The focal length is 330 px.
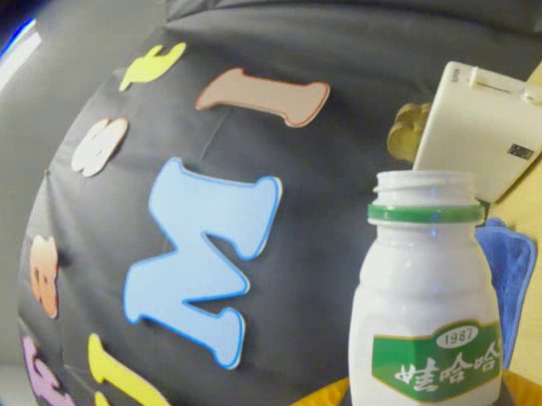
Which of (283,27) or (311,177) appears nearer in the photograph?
(311,177)

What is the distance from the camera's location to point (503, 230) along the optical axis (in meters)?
0.28

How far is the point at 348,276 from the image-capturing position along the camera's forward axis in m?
0.45

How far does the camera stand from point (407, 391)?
0.239 feet

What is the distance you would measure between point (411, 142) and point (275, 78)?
1.253ft

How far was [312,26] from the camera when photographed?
2.095 feet

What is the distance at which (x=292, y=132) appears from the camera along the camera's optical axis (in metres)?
0.57

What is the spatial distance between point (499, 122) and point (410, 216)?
0.904ft

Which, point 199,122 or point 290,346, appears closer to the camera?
point 290,346

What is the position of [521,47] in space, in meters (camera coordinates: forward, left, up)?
(0.417, -0.440, 0.391)

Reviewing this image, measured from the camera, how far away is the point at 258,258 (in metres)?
0.50

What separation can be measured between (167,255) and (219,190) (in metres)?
0.17

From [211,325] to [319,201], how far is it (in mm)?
297

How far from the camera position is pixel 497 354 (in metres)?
0.07

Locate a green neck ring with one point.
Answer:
(425,215)

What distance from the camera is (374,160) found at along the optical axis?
0.50 meters

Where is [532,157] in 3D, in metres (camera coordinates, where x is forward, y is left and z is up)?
(0.259, -0.280, 0.069)

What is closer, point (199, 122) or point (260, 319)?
point (260, 319)
